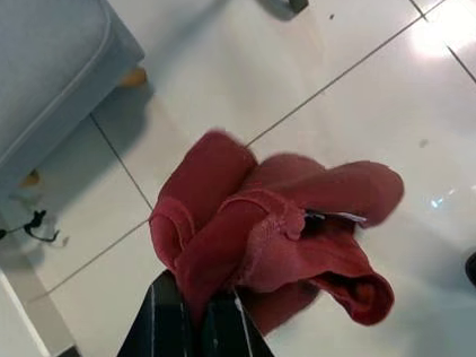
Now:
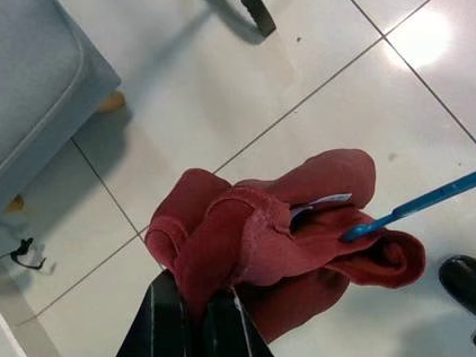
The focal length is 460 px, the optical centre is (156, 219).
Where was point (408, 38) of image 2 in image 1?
[450, 18]
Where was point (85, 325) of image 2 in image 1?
[97, 304]
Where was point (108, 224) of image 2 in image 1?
[124, 202]
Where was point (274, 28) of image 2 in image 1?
[307, 4]
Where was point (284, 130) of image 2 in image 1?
[311, 112]
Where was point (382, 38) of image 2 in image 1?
[421, 17]
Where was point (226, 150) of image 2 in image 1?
[249, 131]
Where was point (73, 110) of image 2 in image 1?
[95, 82]
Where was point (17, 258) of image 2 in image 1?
[30, 230]
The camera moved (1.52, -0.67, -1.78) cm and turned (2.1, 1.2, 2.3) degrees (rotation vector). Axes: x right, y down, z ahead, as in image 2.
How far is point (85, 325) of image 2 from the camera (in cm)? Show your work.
Match in image 1: (97, 304)
Lens distortion: small
With the camera's turn undone = (97, 304) rotated by (-2.1, -1.2, -2.3) degrees = (91, 324)
Disparity in x = 91 - 85 = 6 px, too small to triangulate
Estimated depth ~ 107.9 cm
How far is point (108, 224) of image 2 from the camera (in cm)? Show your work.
Match in image 1: (124, 202)
Lens distortion: small
With the camera's turn undone = (124, 202) rotated by (-2.1, -1.2, -2.3) degrees = (114, 220)
Disparity in x = 114 - 108 = 6 px, too small to triangulate
Estimated depth ~ 102.3 cm
